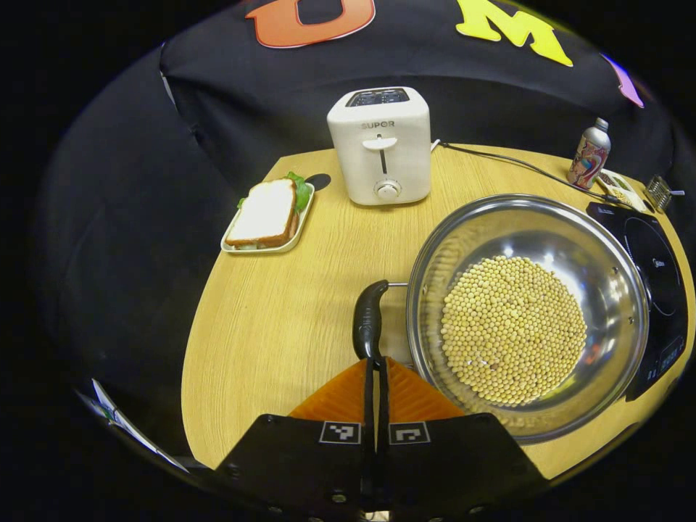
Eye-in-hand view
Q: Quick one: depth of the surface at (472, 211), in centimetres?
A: I'd say 17.9 centimetres.
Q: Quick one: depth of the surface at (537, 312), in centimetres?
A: I'd say 17.1 centimetres.
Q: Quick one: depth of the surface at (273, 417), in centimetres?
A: I'd say 6.6 centimetres.
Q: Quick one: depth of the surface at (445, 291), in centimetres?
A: I'd say 20.1 centimetres.
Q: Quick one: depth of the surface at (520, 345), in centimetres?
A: I'd say 16.0 centimetres.
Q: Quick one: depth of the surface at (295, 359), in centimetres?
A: I'd say 21.4 centimetres.
